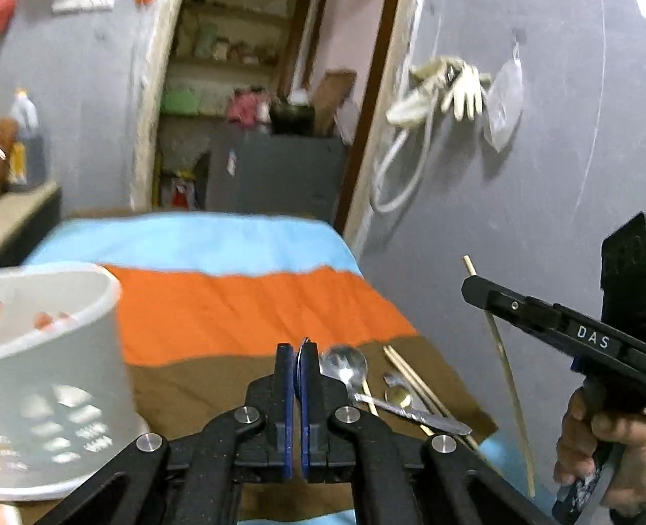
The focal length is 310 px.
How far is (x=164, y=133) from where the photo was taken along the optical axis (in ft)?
5.551

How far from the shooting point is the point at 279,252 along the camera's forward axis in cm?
46.9

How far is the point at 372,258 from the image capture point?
1.178m

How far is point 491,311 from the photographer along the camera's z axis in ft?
0.600

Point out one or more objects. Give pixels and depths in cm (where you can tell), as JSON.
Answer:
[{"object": "spoon", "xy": [298, 376], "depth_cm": 10.5}, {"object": "cloth", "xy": [250, 306], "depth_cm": 34.5}, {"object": "white holder", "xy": [10, 377]}]

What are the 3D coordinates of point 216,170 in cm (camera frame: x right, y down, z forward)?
(-51.4, -45.7, 142.6)

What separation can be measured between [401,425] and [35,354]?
262 mm

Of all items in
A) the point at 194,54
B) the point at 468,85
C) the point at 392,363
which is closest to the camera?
the point at 392,363

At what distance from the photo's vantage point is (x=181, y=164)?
5.998 feet

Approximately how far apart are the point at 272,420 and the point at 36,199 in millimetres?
735

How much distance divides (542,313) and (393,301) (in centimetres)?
98.5

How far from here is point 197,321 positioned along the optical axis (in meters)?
0.295

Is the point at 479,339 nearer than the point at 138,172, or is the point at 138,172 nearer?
the point at 138,172

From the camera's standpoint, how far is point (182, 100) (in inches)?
62.15

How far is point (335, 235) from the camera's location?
56.9 centimetres

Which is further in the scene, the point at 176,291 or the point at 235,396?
the point at 176,291

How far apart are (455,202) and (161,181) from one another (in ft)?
5.497

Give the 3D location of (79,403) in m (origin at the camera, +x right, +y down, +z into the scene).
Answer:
(-0.112, 0.065, 0.101)
